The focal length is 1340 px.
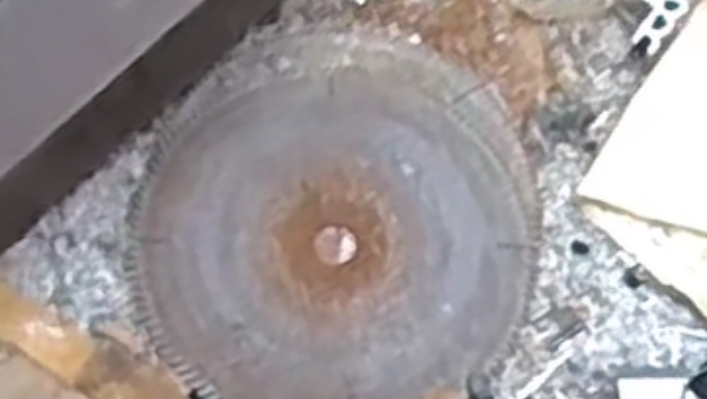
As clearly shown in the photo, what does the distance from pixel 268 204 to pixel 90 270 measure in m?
0.114

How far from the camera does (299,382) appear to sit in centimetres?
77.3

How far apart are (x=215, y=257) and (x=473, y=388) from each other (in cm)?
17.1

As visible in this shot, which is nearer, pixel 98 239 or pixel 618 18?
pixel 98 239

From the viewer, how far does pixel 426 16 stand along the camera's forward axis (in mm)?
888

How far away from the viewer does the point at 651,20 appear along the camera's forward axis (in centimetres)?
86.8

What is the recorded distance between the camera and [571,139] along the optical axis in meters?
0.856

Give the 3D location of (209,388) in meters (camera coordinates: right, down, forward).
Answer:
(-0.082, 0.108, 0.766)

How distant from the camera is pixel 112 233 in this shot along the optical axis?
80.5 centimetres

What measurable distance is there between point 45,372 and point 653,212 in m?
0.378

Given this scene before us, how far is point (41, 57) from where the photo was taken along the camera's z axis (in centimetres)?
76.1

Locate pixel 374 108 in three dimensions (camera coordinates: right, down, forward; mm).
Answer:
(13, -57, 850)

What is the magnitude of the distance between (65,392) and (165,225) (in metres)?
0.119

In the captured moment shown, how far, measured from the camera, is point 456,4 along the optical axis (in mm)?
895

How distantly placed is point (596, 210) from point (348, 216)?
15.5 centimetres

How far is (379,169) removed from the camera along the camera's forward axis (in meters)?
0.831

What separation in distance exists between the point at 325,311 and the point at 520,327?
11.7 cm

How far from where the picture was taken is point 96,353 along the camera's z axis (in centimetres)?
76.5

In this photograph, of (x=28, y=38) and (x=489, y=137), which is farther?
(x=489, y=137)

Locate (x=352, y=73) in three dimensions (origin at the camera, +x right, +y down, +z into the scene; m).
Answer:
(-0.001, -0.080, 0.859)

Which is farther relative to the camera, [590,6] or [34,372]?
[590,6]
